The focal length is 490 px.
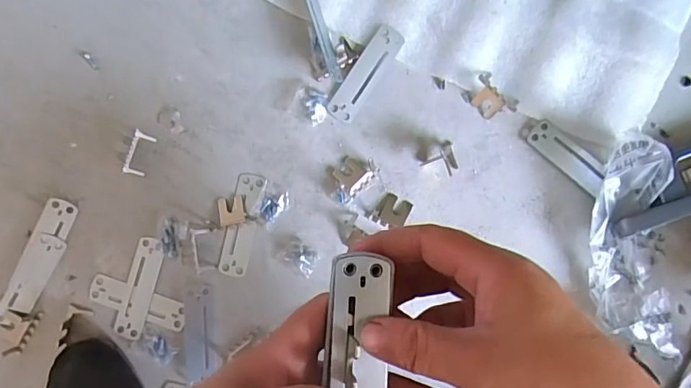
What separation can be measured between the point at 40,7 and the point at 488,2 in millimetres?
430

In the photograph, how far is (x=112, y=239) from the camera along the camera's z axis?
1.513ft

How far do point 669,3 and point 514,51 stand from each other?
0.149 metres

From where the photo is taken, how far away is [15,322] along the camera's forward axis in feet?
1.510

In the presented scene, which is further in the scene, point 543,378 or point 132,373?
point 132,373

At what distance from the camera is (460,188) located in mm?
455

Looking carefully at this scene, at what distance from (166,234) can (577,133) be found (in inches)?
15.32

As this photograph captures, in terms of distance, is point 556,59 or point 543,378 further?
point 556,59

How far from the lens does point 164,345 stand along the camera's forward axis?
1.488 ft

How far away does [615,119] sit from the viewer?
43.5 cm

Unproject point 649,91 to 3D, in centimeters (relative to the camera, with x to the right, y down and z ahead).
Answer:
(27.1, -9.2, 43.5)

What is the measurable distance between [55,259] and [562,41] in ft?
1.679

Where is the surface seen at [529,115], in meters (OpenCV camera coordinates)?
(0.169, -0.073, 0.449)

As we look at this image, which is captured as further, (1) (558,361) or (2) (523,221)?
(2) (523,221)

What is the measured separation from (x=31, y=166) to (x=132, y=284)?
0.492 ft

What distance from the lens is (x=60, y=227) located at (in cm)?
46.2

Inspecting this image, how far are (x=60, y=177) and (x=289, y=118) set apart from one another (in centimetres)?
22.4

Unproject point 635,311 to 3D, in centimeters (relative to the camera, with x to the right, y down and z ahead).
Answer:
(26.2, 10.6, 44.0)

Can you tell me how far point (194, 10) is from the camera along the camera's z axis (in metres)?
0.465

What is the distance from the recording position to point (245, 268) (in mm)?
456

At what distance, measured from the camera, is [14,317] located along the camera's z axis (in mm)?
460
